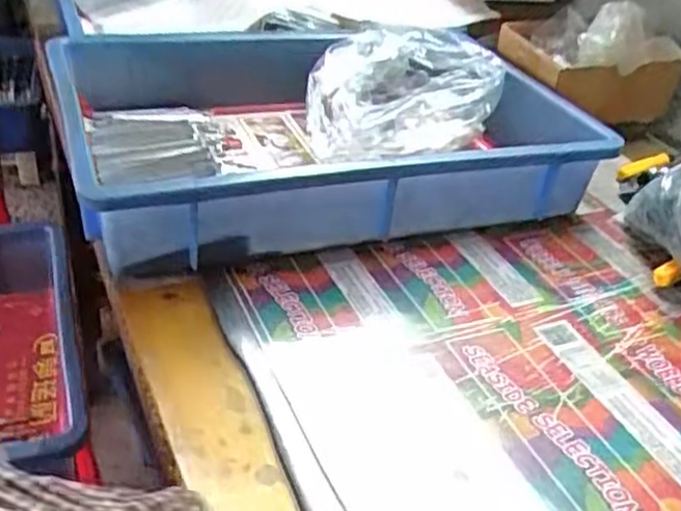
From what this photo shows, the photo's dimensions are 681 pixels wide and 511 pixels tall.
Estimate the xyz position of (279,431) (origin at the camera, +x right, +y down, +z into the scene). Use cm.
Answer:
(-3.4, 9.9, 41.0)

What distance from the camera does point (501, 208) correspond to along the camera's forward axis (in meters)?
0.60

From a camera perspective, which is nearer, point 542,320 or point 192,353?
point 192,353

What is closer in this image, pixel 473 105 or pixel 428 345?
pixel 428 345

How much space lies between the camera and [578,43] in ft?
2.41

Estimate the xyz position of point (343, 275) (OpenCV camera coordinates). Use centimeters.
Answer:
(0.2, 1.5, 54.2)

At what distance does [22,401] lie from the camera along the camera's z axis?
627 mm

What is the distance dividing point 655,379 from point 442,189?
20.0 centimetres

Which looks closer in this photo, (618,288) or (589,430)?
(589,430)

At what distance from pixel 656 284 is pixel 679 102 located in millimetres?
307

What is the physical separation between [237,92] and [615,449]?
0.50m

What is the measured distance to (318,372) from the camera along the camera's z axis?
1.482 feet

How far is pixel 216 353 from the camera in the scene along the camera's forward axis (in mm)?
451

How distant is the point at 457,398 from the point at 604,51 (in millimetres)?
430

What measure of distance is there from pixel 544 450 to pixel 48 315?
498 mm

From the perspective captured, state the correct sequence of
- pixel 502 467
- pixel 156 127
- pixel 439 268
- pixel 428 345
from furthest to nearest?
pixel 156 127
pixel 439 268
pixel 428 345
pixel 502 467

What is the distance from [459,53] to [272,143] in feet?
0.66

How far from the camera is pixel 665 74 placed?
741 mm

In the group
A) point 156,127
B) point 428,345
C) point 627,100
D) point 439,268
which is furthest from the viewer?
point 627,100

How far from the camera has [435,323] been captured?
1.684ft

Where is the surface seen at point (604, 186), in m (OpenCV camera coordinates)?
(0.243, -0.064, 0.669)

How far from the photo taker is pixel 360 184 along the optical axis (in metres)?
0.52

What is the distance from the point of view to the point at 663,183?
1.901ft
